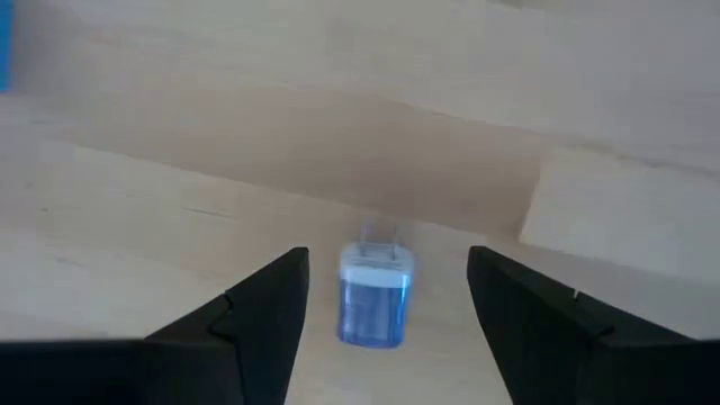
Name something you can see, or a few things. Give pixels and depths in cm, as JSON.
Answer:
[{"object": "small lilac charger", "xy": [377, 295], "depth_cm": 14.8}]

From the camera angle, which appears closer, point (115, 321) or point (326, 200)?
point (326, 200)

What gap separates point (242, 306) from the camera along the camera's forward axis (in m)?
0.07

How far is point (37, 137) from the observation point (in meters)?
0.17

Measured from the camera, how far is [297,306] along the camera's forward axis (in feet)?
0.30

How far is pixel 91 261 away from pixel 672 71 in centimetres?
28.0

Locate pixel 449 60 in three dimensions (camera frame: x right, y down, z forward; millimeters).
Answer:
(38, -59, 153)

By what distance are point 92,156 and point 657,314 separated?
27.9cm

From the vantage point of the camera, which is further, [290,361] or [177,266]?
[177,266]

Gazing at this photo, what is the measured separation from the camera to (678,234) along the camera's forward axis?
0.534 ft

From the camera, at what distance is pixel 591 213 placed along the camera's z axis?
16.3 cm

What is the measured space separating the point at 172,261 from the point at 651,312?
0.23 metres

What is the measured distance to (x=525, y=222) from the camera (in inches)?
6.55

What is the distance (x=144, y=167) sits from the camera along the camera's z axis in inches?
6.75

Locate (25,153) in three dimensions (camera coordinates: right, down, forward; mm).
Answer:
(-160, -22, 174)

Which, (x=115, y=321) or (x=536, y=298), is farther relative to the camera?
(x=115, y=321)

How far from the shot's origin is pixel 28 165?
0.573 feet

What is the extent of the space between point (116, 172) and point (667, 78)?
0.25 m
